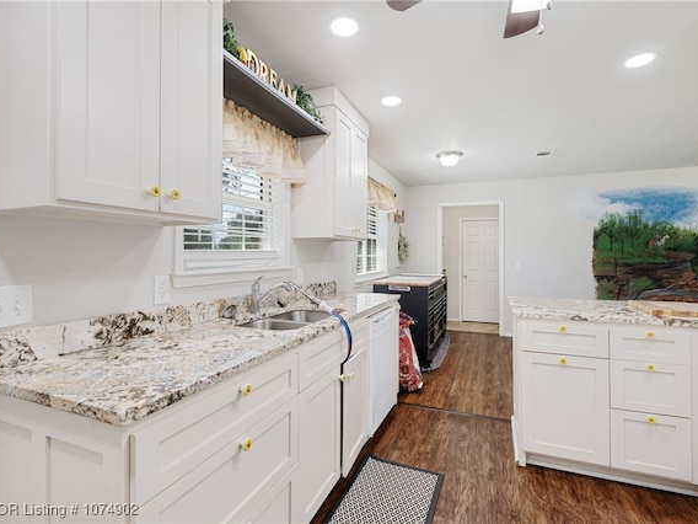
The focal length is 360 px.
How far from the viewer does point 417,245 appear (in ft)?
20.0

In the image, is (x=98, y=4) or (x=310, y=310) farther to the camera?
(x=310, y=310)

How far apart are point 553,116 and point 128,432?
11.7ft

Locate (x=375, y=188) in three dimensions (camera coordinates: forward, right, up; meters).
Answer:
(4.22, 0.31, 0.86)

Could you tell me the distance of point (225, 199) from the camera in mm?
2003

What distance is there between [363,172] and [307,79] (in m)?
0.88

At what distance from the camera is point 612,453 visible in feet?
6.52

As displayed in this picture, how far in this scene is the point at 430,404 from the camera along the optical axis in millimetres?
3056

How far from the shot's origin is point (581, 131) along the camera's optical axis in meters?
3.43

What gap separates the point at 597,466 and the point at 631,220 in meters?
4.16

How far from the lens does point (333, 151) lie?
2.54m

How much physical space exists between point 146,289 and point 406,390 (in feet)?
8.27

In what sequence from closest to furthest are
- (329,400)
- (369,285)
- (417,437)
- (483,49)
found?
(329,400), (483,49), (417,437), (369,285)

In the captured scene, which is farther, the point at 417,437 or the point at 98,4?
the point at 417,437

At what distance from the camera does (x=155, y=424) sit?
818mm

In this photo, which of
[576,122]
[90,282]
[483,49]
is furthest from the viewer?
[576,122]

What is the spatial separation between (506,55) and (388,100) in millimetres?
863

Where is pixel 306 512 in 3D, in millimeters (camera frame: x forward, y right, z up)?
(1524, -182, -1064)

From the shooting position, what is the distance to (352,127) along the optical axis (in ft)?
9.22

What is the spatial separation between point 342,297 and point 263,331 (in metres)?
1.40

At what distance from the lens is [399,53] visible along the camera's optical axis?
210 centimetres

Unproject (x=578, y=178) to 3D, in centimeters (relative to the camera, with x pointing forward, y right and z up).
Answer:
(520, 326, 119)
